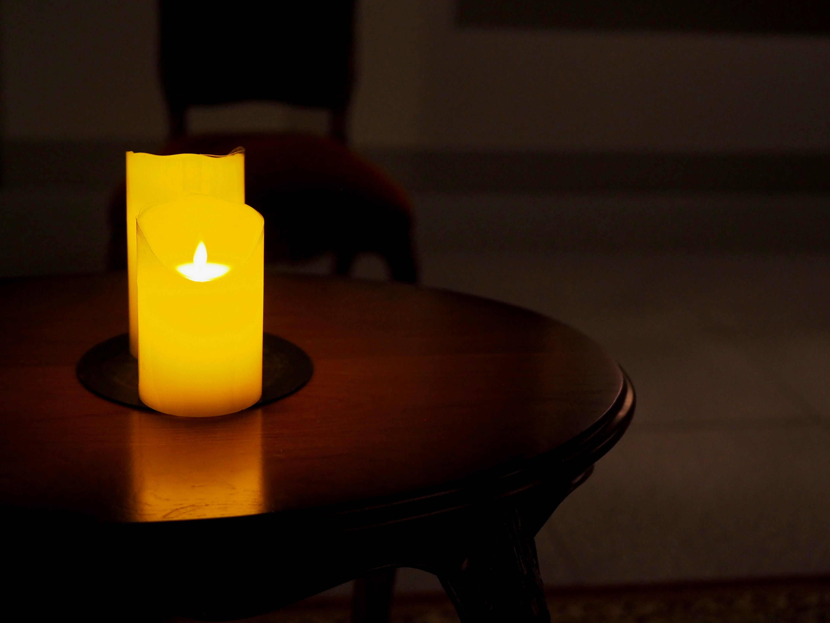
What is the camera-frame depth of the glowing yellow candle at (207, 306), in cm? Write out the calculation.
Edges: (199, 195), (199, 416)
Real span across the view ≈ 14.1 cm
Span in the image = 416 - 195 = 221 px
Focal length ≈ 1880 px
Distance = focal length · real span / span in the image = 1880 · 14.1 / 221 = 119.9 cm
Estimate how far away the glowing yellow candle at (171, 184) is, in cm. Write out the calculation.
Edges: (136, 152), (136, 354)
Real span across the view ≈ 13.8 cm
Span in the image = 354 - 152 = 202 px
Distance = focal length · real span / span in the image = 1880 · 13.8 / 202 = 128.4 cm
